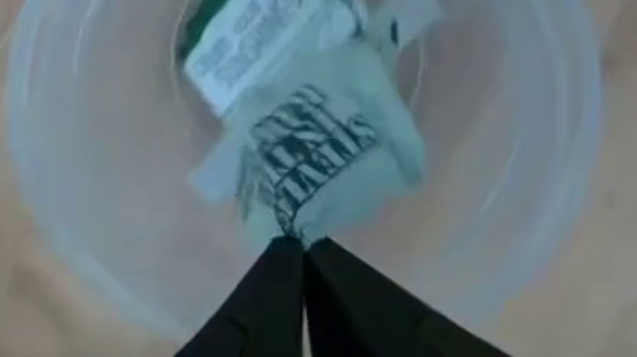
[INFO] d(the spot at (406, 228), the spot at (258, 283)) (inches): 4.8
[INFO] depth separation the spot at (207, 346) to the spot at (88, 274) (inches): 5.5
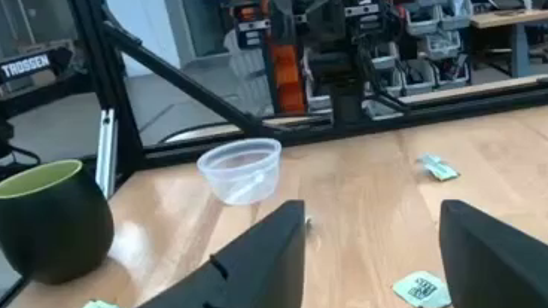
[INFO] d(the spot at (262, 179), the spot at (258, 198)) (inches): 1.0
[INFO] depth separation the spot at (72, 8) to the spot at (487, 5) (inches): 63.4
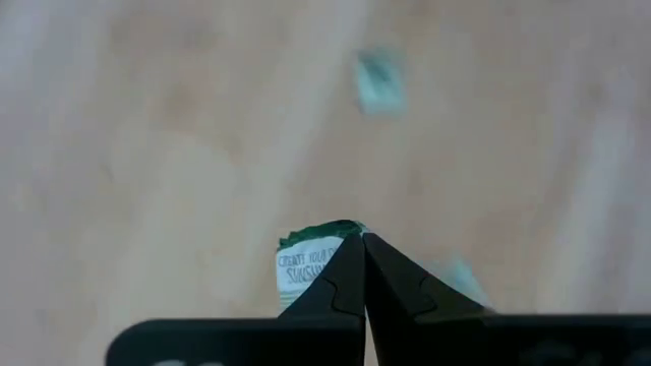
[INFO] d(the spot at (18, 262), the spot at (533, 38)) (inches): 17.7
